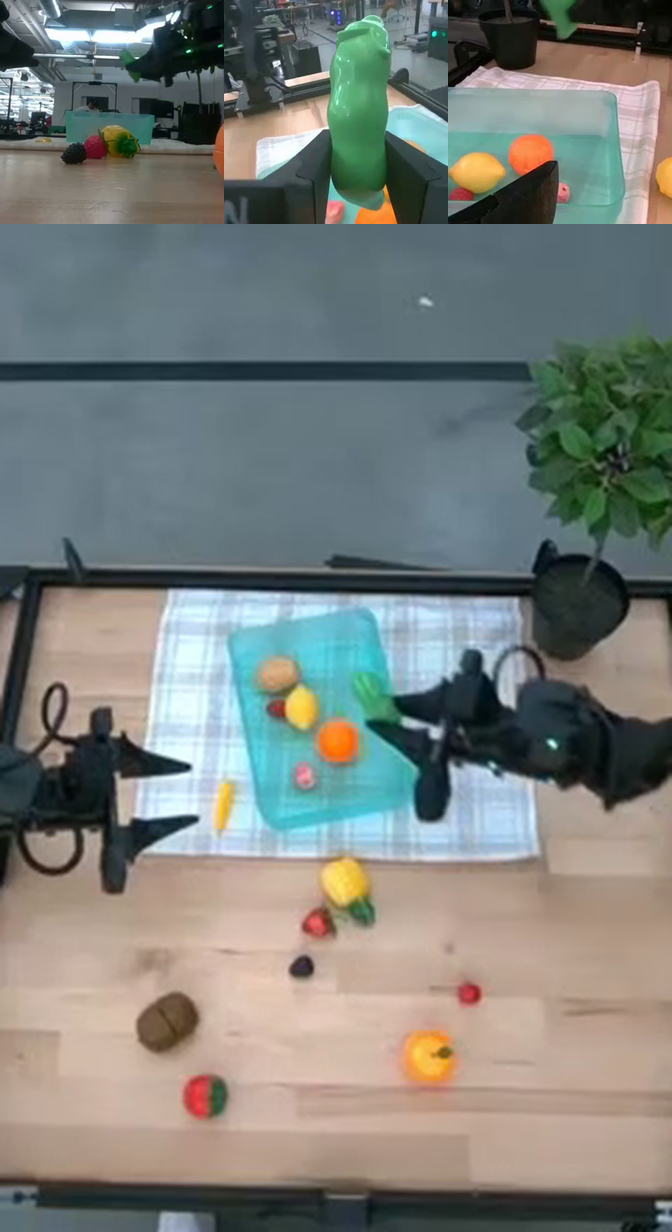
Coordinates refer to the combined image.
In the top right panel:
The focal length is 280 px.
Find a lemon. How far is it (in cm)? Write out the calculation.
Location: (477, 171)
Edge pixels: (461, 156), (492, 187)
Size in the image = sqrt((492 - 461)**2 + (187 - 156)**2) = 44 px
Actual size ~ 4.5 cm
Depth = focal length * actual size / size in the image = 280 * 4.5 / 44 = 28.6 cm
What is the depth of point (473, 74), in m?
0.528
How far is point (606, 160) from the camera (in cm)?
35.6
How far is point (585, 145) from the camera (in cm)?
37.8
